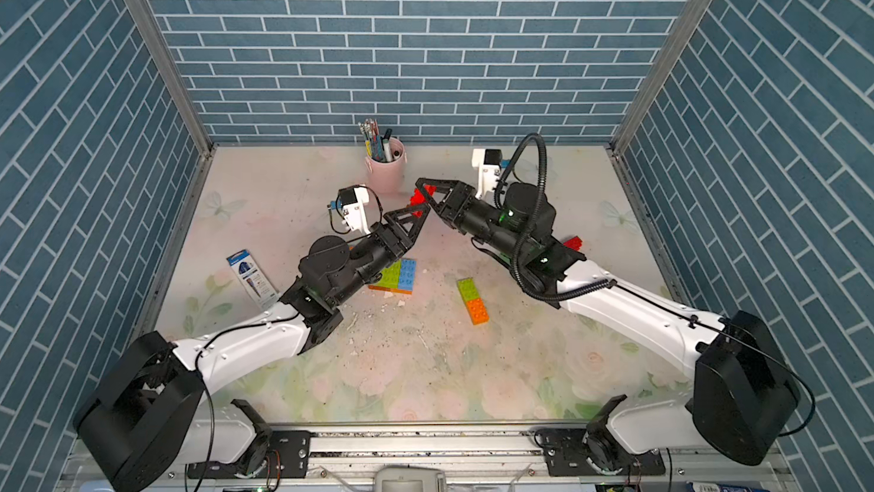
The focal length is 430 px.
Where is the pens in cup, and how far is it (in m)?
(376, 146), 1.036 m
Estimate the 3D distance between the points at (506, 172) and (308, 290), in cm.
36.3
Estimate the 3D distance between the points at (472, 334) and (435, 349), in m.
0.085
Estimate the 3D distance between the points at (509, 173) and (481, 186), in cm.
5.3
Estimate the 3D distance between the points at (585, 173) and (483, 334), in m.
0.562
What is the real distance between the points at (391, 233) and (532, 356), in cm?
43.7
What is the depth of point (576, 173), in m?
1.190
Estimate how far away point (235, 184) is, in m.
1.140
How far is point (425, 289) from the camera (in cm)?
95.6
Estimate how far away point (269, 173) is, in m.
1.172
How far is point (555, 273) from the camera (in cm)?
59.4
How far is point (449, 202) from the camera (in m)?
0.687
